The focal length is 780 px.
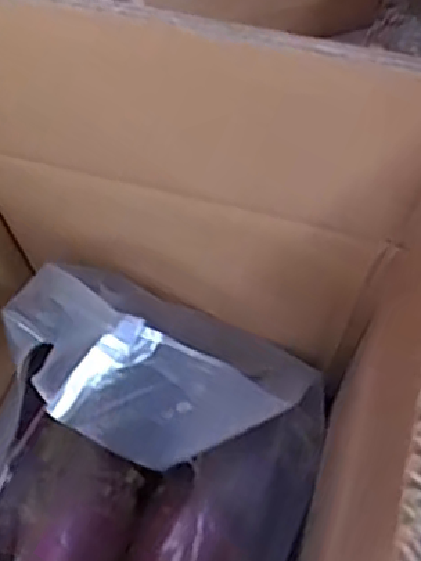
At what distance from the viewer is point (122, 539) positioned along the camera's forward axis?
399 mm

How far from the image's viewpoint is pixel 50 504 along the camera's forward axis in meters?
0.389

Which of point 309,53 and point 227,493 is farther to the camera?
point 227,493

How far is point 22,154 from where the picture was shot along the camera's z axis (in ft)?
1.064

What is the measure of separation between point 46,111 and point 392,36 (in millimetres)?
646

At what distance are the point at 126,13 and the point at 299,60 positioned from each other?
2.13 inches

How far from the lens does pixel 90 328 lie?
29.7cm

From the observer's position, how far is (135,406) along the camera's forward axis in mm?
298

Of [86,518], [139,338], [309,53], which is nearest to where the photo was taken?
[309,53]

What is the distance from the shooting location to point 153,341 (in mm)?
289

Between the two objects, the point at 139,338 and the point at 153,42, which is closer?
the point at 153,42

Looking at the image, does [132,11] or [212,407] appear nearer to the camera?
[132,11]

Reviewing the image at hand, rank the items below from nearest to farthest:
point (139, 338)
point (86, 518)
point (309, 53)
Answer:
1. point (309, 53)
2. point (139, 338)
3. point (86, 518)

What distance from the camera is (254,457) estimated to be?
0.408m

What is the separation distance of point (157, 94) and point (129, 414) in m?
0.121

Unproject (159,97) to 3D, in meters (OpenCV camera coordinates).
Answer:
(-0.017, -0.062, 0.260)

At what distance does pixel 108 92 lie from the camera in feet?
0.873

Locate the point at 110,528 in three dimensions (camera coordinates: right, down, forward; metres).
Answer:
(-0.050, 0.120, 0.396)

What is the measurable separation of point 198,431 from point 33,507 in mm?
123

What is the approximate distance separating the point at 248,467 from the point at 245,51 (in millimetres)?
241

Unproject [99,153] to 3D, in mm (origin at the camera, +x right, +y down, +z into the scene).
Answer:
(-45, -51, 308)

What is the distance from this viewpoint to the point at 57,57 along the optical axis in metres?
0.255

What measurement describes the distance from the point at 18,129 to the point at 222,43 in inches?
4.51
